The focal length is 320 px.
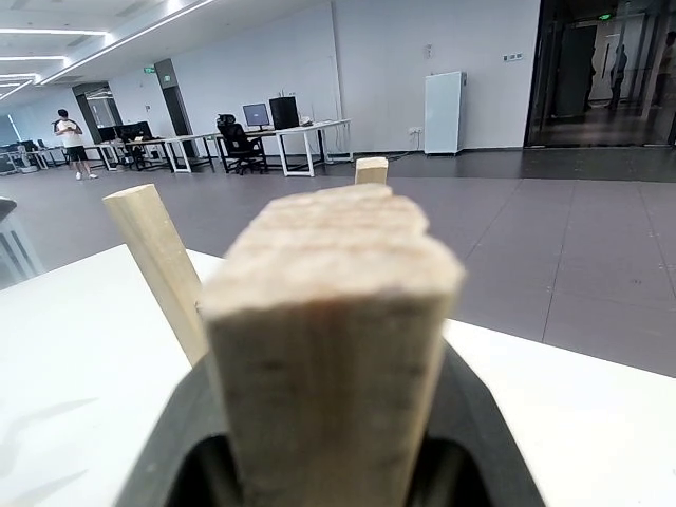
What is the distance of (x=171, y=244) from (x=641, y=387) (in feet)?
1.396

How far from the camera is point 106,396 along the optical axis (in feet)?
1.168

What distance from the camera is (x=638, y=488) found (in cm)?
22.2

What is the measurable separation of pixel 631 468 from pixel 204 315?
1.100 feet

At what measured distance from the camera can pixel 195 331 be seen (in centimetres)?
22.7

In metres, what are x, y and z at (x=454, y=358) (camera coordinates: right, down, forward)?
(0.026, 0.019, 0.070)

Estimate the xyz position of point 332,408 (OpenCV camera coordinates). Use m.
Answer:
(-0.001, 0.023, 0.054)

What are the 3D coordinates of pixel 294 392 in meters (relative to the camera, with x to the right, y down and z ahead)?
(-0.007, 0.020, 0.052)

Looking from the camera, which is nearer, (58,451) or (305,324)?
(305,324)

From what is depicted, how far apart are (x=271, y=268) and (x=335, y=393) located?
23 mm

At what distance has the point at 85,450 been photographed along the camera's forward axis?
0.298 meters

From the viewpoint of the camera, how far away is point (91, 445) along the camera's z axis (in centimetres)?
30.3

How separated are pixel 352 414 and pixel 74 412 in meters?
0.422

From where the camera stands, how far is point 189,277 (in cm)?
23.7

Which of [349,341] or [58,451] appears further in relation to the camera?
[58,451]

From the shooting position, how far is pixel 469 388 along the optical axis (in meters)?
0.064

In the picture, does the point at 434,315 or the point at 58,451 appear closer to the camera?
the point at 434,315

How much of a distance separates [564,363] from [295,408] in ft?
1.224

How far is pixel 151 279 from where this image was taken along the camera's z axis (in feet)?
0.699

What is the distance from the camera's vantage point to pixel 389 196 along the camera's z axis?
3.02 inches
